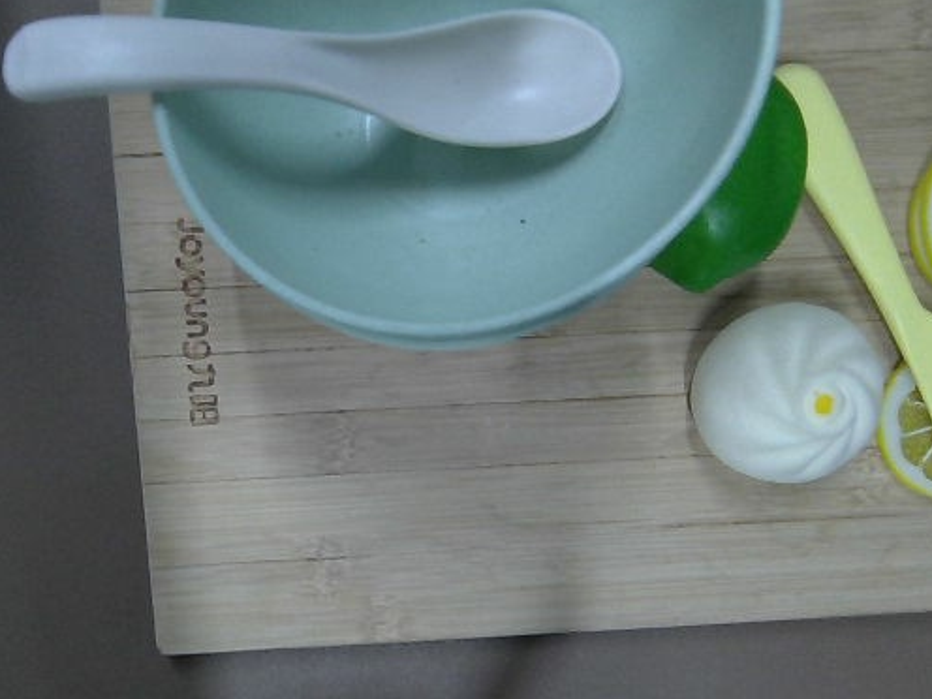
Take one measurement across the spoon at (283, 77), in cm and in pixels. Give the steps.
True size ≈ 15.0 cm
Opposite edges: (4, 77), (621, 77)
Size in pixels = 621 − 4 = 617 px
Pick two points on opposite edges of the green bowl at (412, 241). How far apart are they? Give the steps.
True size ≈ 11.9 cm
Opposite edges: (170, 162), (731, 162)
Size in pixels = 731 − 170 = 561 px
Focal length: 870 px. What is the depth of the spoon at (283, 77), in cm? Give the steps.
Depth = focal length × true size / size in pixels = 870 × 15.0 / 617 = 21.2 cm
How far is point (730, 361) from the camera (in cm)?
28.3
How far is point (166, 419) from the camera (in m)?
0.303
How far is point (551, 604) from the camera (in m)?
0.315
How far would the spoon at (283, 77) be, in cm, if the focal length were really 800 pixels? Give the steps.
Depth = focal length × true size / size in pixels = 800 × 15.0 / 617 = 19.4 cm
